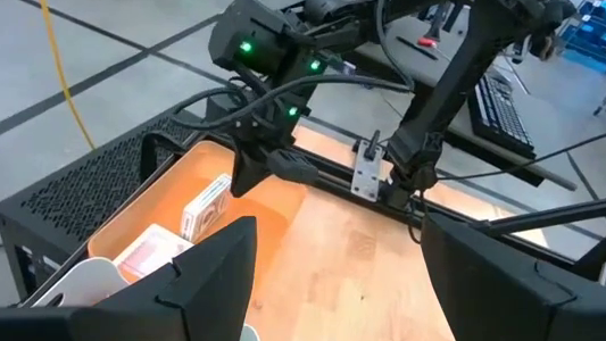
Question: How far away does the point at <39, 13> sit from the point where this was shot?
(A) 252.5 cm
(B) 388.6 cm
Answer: A

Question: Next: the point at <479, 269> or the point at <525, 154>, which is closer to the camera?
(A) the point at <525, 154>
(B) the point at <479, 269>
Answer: B

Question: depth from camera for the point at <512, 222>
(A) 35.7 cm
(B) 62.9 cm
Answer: B

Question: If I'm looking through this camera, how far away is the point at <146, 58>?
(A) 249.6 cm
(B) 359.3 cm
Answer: A

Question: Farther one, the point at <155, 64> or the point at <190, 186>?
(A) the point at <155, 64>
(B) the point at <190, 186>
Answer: A

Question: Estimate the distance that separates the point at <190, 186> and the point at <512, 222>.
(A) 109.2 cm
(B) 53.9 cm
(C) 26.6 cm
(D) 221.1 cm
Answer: B

